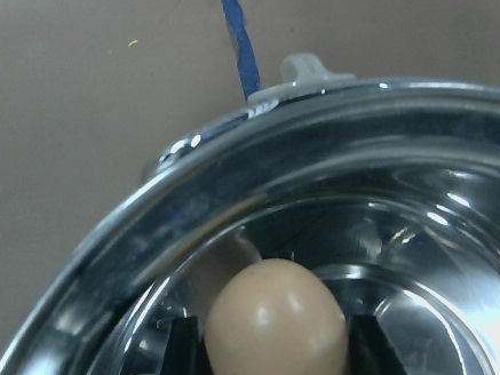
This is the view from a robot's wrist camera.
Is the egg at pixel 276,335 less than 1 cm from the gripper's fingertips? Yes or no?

no

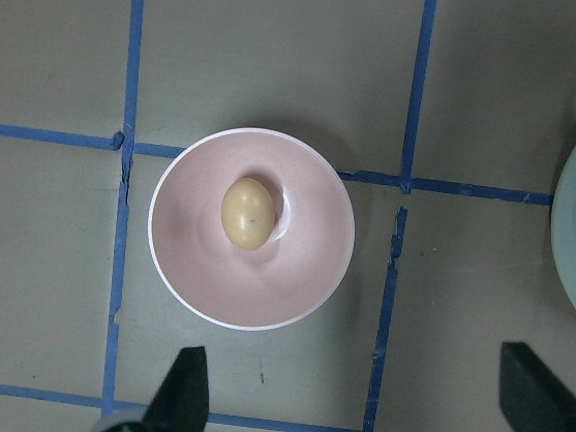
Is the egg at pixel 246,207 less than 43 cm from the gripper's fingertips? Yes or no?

yes

